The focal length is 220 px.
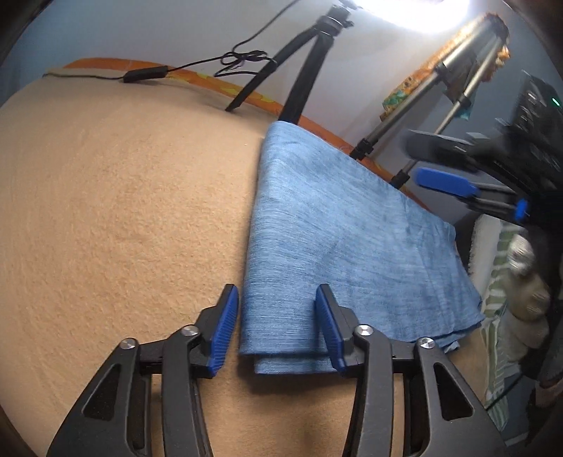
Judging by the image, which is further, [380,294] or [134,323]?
[380,294]

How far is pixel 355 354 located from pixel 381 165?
521mm

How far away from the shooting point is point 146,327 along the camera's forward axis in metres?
0.09

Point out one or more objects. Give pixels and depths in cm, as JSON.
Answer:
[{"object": "tan bench", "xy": [116, 197], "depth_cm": 12.3}, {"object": "black tripod", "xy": [310, 60], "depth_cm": 19.7}, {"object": "pants", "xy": [338, 225], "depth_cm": 19.1}]

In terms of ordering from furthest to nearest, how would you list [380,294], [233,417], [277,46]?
[277,46] > [380,294] > [233,417]

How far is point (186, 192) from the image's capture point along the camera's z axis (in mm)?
158

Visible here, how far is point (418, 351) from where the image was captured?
6.0 centimetres

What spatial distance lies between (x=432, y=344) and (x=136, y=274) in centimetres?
15.2

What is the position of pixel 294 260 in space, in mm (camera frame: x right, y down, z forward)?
(10, 17, 136)

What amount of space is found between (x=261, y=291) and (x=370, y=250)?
134 mm

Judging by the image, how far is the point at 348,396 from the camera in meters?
0.12

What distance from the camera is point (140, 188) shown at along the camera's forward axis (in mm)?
137

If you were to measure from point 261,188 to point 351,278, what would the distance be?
103mm

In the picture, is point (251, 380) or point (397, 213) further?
point (397, 213)

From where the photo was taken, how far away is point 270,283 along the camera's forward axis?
0.12m

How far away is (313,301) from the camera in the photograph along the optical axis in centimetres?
12.5

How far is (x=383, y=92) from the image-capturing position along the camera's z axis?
0.986 ft

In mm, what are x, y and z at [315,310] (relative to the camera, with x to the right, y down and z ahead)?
(22, 46, 122)
